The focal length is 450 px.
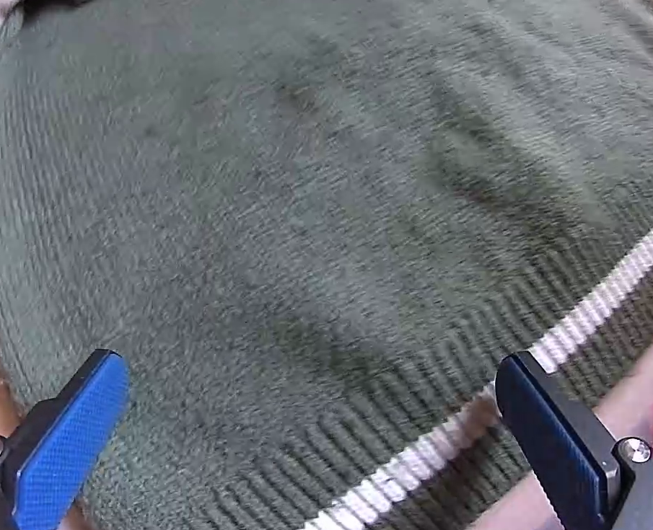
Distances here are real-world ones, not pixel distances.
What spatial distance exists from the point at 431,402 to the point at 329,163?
0.084m

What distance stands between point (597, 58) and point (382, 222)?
0.158m

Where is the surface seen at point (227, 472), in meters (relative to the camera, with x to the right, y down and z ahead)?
(-0.026, 0.057, 0.109)

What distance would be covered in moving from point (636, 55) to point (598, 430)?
22.0cm

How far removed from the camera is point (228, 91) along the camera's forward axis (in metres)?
0.153

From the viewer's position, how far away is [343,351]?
0.126 m

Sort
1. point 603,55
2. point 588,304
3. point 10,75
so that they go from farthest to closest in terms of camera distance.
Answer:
point 603,55
point 10,75
point 588,304

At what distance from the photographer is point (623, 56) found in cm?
18.4

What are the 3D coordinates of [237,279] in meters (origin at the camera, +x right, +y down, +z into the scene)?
(-0.026, 0.005, 0.131)

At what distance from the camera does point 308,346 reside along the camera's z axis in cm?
12.6

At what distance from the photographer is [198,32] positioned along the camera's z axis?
171 mm

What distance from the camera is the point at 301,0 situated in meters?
0.182

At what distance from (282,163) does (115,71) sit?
0.087 metres

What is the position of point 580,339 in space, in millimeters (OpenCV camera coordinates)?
(85, 27, 130)

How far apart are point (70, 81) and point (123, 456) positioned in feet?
0.491

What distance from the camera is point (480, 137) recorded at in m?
0.153

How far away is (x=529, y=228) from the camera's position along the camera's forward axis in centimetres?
14.3

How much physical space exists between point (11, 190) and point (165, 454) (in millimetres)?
110

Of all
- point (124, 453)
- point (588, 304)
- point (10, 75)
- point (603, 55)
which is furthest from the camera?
point (603, 55)

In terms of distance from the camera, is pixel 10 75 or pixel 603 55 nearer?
pixel 10 75

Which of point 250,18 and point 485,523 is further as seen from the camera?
point 250,18

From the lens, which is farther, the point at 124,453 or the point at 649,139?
the point at 649,139

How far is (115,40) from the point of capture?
0.548 feet
